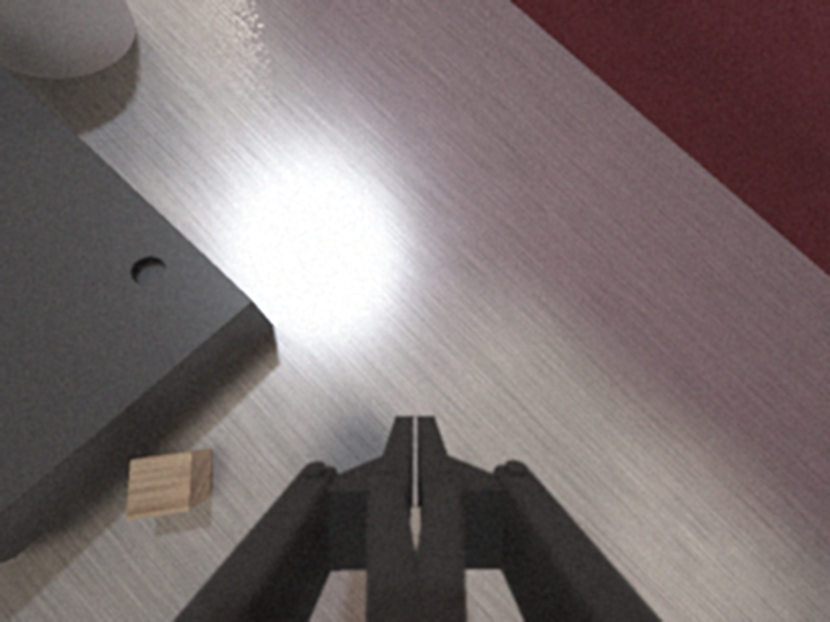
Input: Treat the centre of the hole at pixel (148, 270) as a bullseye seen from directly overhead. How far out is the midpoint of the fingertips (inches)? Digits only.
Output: 5
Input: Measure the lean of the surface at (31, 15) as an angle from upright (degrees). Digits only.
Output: 3
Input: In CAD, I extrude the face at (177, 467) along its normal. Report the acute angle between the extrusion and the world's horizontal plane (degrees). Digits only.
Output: 90
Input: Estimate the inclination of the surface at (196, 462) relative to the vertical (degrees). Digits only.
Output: 2
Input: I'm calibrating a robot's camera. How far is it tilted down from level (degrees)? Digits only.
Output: 70
